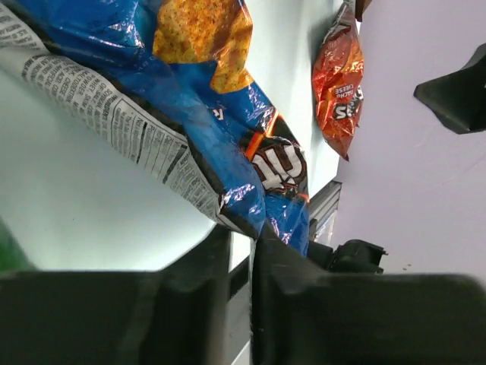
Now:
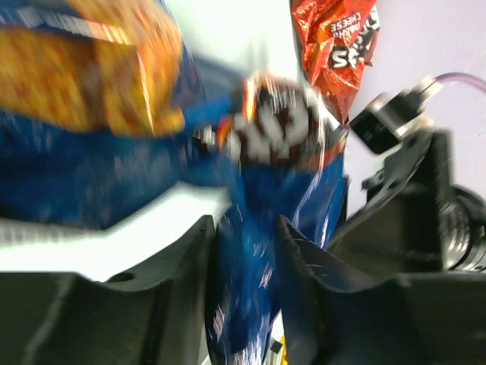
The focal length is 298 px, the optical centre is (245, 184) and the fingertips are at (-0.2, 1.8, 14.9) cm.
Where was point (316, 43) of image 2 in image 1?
[326, 100]
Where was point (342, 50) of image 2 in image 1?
[342, 106]
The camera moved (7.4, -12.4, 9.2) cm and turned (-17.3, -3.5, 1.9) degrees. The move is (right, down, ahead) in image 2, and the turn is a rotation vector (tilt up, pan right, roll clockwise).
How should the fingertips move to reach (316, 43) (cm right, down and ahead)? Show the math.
In image 1: (326, 100)
Lens distortion: small
Without the rotation = (326, 100) rotated by (17.3, 3.5, -1.9) degrees = (355, -17)
Shift in y = -17 − 43 = -60 px
Pixels from centre = -17 − 184 = -201 px
Depth = (focal length × move down − pixels from centre × move ahead) / shift = (298 × (-12.4) − (-201) × 9.2) / (-60) = (-3695.2 − (-1849.2)) / (-60) = -1846 / (-60) = 30.8 cm
Right of the camera = (x − centre x) × depth / focal length = (316 − 245) × 30.8 / 298 = 7.3 cm
Down from the camera = (y − centre y) × depth / focal length = (43 − 184) × 30.8 / 298 = -14.6 cm
From the fingertips = (right, down, depth) − fingertips = (7.3, -14.6, 30.8) − (-0.2, 1.8, 14.9) = (7.5, -16.4, 15.9) cm
Would the fingertips close on that exact spot? no
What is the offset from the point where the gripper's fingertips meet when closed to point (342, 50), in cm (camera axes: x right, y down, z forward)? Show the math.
In image 1: (342, 106)
Lens distortion: small
Without the rotation = (342, 106) rotated by (17.3, 3.5, -1.9) degrees = (374, -10)
Shift in y = -10 − 50 = -60 px
Pixels from centre = -10 − 184 = -194 px
Depth = (focal length × move down − pixels from centre × move ahead) / shift = (298 × (-12.4) − (-194) × 9.2) / (-60) = (-3695.2 − (-1784.8)) / (-60) = -1910.4 / (-60) = 31.8 cm
Right of the camera = (x − centre x) × depth / focal length = (342 − 245) × 31.8 / 298 = 10.4 cm
Down from the camera = (y − centre y) × depth / focal length = (50 − 184) × 31.8 / 298 = -14.3 cm
From the fingertips = (right, down, depth) − fingertips = (10.4, -14.3, 31.8) − (-0.2, 1.8, 14.9) = (10.6, -16.1, 16.9) cm
Would the fingertips close on that exact spot? no
